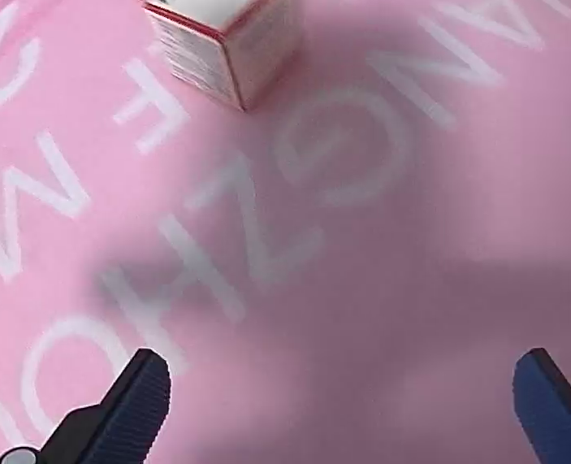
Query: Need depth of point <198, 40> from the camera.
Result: about 158 millimeters
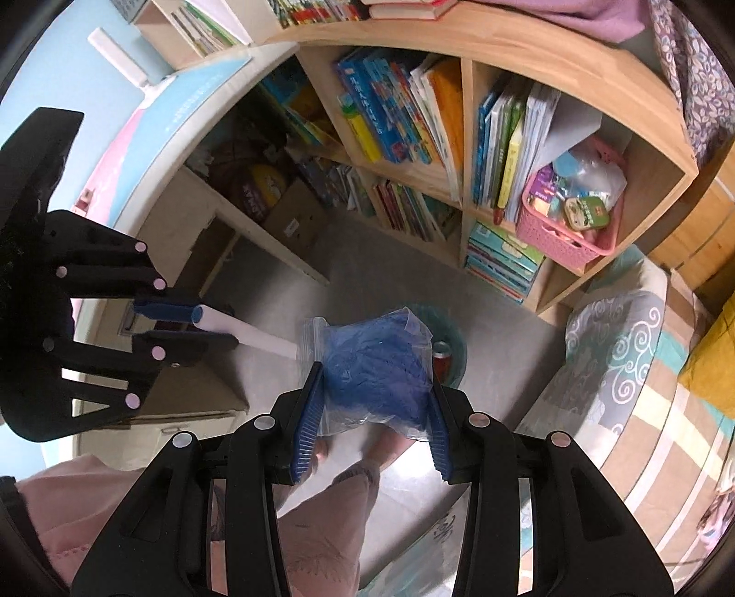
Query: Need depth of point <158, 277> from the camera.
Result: about 121 millimeters
